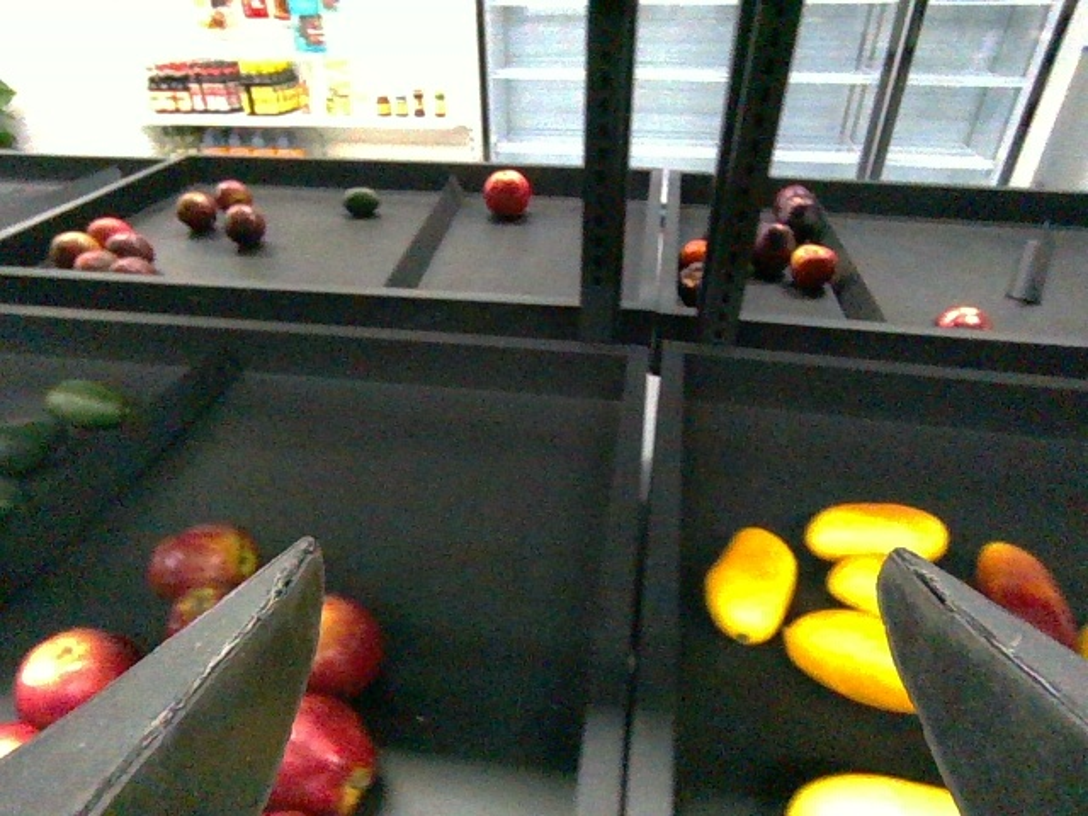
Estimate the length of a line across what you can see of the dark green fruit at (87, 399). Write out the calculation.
Physical span ≈ 5.4 cm
Edges: (87, 381), (87, 427)
Apparent span = 427 − 381 = 46 px
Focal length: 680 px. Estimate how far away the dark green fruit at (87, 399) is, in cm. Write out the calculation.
Depth = focal length × physical span ÷ apparent span = 680 × 5.4 ÷ 46 = 79.8 cm
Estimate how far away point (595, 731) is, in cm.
42.9
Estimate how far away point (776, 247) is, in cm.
114.9
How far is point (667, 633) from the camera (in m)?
0.49
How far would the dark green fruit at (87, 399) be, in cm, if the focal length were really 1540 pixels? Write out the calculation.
Depth = focal length × physical span ÷ apparent span = 1540 × 5.4 ÷ 46 = 180.8 cm
